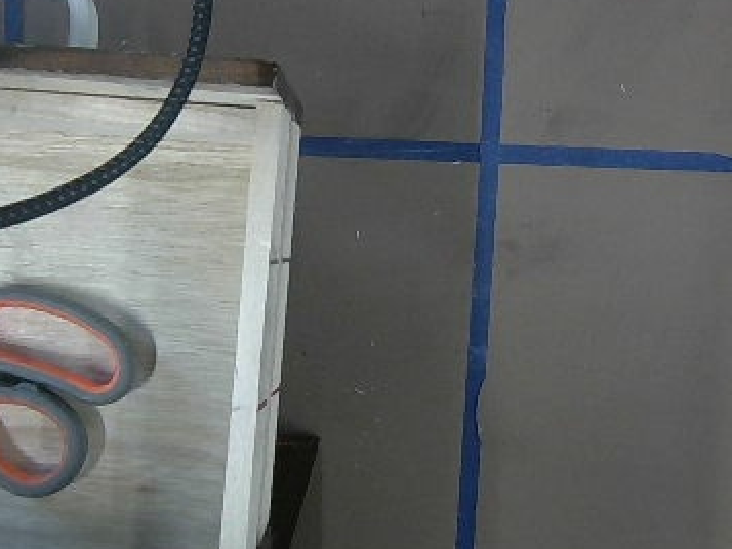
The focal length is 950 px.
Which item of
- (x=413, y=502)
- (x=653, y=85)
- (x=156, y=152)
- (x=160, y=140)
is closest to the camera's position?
(x=160, y=140)

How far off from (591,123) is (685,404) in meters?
0.16

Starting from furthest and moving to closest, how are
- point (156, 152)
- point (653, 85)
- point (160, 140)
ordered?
point (653, 85)
point (156, 152)
point (160, 140)

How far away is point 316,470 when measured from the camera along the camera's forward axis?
0.51 metres

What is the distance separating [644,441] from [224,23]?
1.009 ft

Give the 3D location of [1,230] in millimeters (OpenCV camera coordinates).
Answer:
(-146, -18, 385)

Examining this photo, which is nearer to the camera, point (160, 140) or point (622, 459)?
point (160, 140)

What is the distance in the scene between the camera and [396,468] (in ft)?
1.67

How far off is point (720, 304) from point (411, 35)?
0.693ft

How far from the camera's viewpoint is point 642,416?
1.640 ft

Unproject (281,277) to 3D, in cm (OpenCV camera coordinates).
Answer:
(-3.3, 0.1, 37.4)

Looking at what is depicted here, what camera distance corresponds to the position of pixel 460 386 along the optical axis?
0.50m

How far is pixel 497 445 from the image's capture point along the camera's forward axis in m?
0.51

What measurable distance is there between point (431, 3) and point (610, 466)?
0.849 ft

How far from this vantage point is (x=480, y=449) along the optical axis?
50.6 cm

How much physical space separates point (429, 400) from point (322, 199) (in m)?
0.12

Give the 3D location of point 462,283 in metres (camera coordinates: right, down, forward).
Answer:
(0.050, 0.005, 0.494)

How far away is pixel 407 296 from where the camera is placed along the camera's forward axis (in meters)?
0.50

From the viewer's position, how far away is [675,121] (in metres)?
0.48

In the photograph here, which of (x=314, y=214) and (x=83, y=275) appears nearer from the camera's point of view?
(x=83, y=275)

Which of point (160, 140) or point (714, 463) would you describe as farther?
point (714, 463)

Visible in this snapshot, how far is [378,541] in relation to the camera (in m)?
0.52

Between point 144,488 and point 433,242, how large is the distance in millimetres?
193
